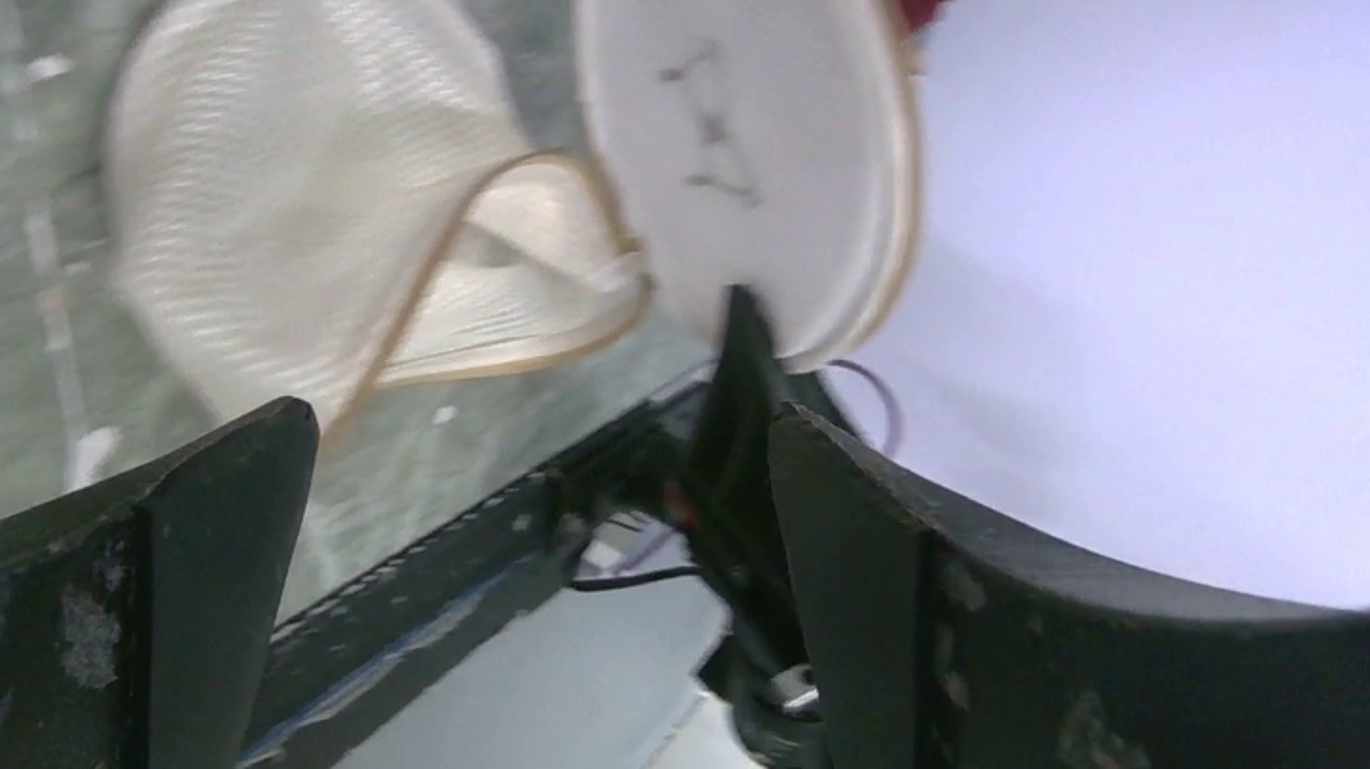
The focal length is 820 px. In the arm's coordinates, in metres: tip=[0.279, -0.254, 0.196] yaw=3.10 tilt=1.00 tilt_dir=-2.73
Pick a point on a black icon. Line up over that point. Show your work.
Black icon: pixel (722, 173)
Spot straight below the gripper: (59, 202)
Error right in the picture ≈ 0.140 m
Error up in the picture ≈ 0.001 m
Picture right, in the arm's axes = (cos(yaw), sin(yaw)) = (cos(3.10), sin(3.10)) = (-0.999, 0.042)
Picture up, in the arm's axes = (-sin(yaw), cos(yaw)) = (-0.042, -0.999)
Move = error right × picture right + error up × picture up = 0.140 × (-0.999, 0.042) + 0.001 × (-0.042, -0.999) = (-0.140, 0.005) m
New position = tip + move = (0.279, -0.254) + (-0.140, 0.005) = (0.139, -0.249) m
Distance to move = √((-0.140)² + 0.005²) = 0.140 m
Lined up already (within 0.02 m)? 0.140 ≥ 0.02, so no
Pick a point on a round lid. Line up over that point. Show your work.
Round lid: pixel (738, 29)
Spot straight below the gripper: (59, 202)
Error right in the picture ≈ 0.129 m
Error up in the picture ≈ 0.047 m
Picture right, in the arm's axes = (cos(yaw), sin(yaw)) = (cos(3.10), sin(3.10)) = (-0.999, 0.042)
Picture up, in the arm's axes = (-sin(yaw), cos(yaw)) = (-0.042, -0.999)
Move = error right × picture right + error up × picture up = 0.129 × (-0.999, 0.042) + 0.047 × (-0.042, -0.999) = (-0.131, -0.042) m
New position = tip + move = (0.279, -0.254) + (-0.131, -0.042) = (0.148, -0.296) m
Distance to move = √((-0.131)² + (-0.042)²) = 0.138 m
Lined up already (within 0.02 m)? 0.138 ≥ 0.02, so no
